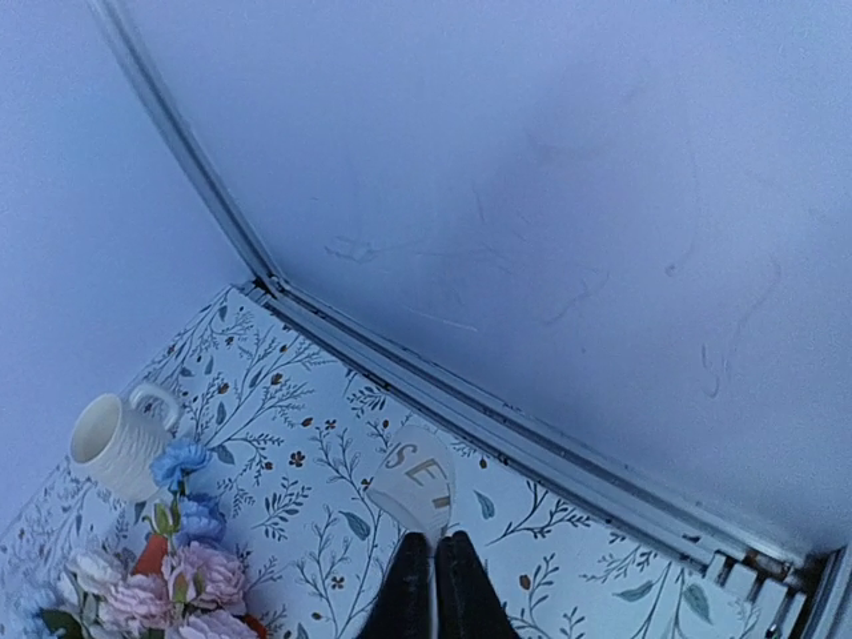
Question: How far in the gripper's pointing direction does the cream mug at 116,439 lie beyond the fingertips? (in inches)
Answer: 8.3 inches

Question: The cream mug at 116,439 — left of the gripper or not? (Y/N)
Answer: Y

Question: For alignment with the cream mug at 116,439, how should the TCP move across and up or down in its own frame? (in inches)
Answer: 11.9 inches to the left, then 6.8 inches down

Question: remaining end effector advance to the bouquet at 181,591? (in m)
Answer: 0.078 meters

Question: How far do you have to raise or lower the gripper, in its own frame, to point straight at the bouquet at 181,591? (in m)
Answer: 0.191 meters down

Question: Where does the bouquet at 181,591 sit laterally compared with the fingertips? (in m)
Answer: 0.174 meters to the left

